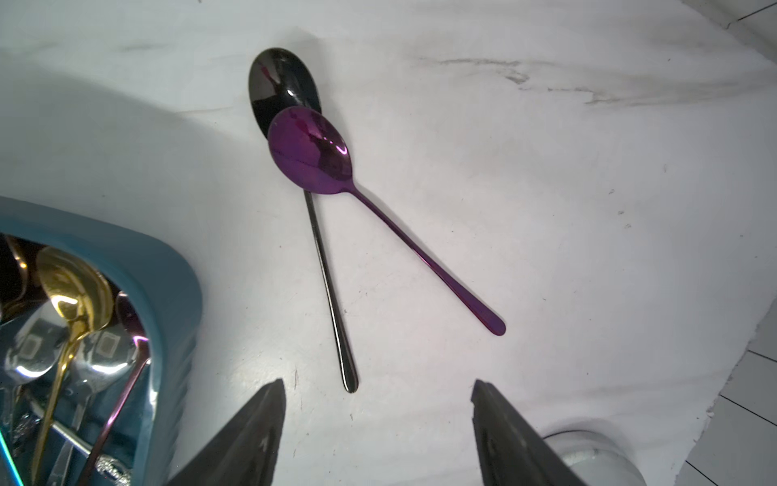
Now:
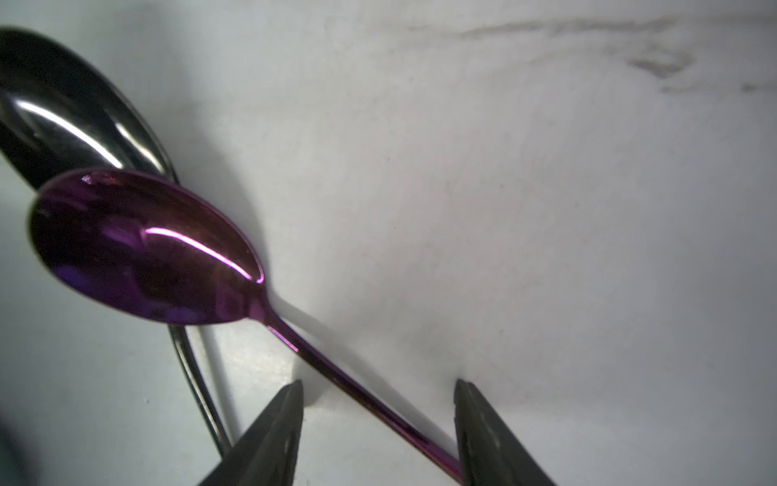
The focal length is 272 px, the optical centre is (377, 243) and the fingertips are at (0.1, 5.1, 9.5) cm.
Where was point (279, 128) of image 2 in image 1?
[362, 98]
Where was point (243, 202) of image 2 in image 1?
[345, 132]
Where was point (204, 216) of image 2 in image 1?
[332, 135]
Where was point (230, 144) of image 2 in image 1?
[339, 104]
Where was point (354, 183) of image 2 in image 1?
[394, 125]
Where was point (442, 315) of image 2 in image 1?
[435, 190]
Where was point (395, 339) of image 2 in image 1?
[413, 203]
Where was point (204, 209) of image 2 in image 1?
[332, 132]
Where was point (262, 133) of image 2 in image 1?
[354, 100]
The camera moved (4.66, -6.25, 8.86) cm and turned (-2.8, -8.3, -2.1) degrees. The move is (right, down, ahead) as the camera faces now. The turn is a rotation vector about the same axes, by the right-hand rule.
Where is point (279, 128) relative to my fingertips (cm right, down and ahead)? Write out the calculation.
Match in image 1: (362, 98)
Lens distortion: small
Without the rotation = (362, 98) rotated by (2.8, 8.3, 2.1) degrees = (407, 80)
Shift in x = 407 − 279 = 128 px
Pixels from centre = 407 − 377 = 30 px
Depth = (focal length × move right − pixels from centre × move ahead) / shift = (272 × 4.66 − 30 × 8.86) / 128 = (1267.52 − 265.8) / 128 = 1001.72 / 128 = 7.8 cm
Right of the camera ≈ -2.8 cm
Down from the camera ≈ -3.1 cm
Offset = (right, down, depth) − fingertips = (-2.8, -3.1, 7.8) − (0.1, 5.1, 9.5) = (-2.9, -8.2, -1.7) cm
If I closed now, would that point be between the fingertips? no
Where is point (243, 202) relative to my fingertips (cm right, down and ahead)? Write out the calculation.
Match in image 1: (345, 132)
Lens distortion: small
Without the rotation = (345, 132) rotated by (2.8, 8.3, 2.1) degrees = (389, 116)
Shift in x = 389 − 243 = 146 px
Pixels from centre = 389 − 377 = 12 px
Depth = (focal length × move right − pixels from centre × move ahead) / shift = (272 × 4.66 − 12 × 8.86) / 146 = (1267.52 − 106.32) / 146 = 1161.2 / 146 = 8.0 cm
Right of the camera = (x − centre x) × depth / focal length = (243 − 377) × 8.0 / 272 = -3.9 cm
Down from the camera = (y − centre y) × depth / focal length = (202 − 243) × 8.0 / 272 = -1.2 cm
Offset = (right, down, depth) − fingertips = (-3.9, -1.2, 8.0) − (0.1, 5.1, 9.5) = (-4.0, -6.3, -1.5) cm
If I closed now, would that point be between the fingertips? no
